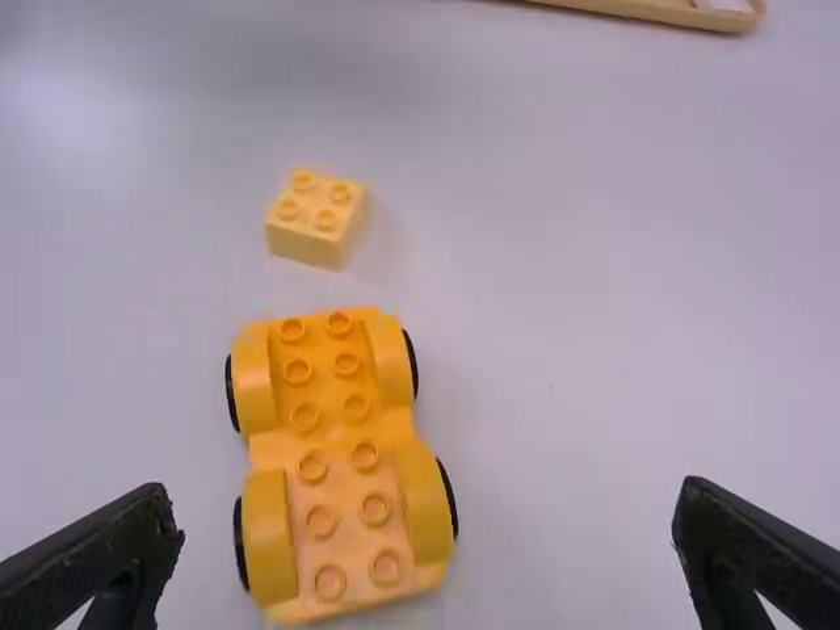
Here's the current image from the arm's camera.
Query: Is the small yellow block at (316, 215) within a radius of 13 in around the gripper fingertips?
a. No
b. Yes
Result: b
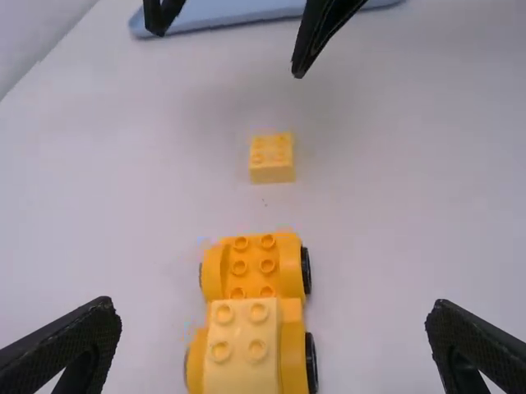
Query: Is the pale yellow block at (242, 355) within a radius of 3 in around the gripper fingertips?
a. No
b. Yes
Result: b
